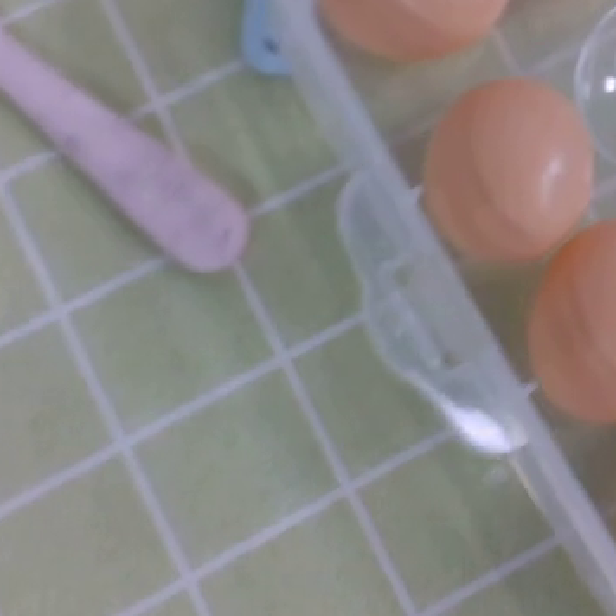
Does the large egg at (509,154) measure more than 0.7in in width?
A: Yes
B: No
A
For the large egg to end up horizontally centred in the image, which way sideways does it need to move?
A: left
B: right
A
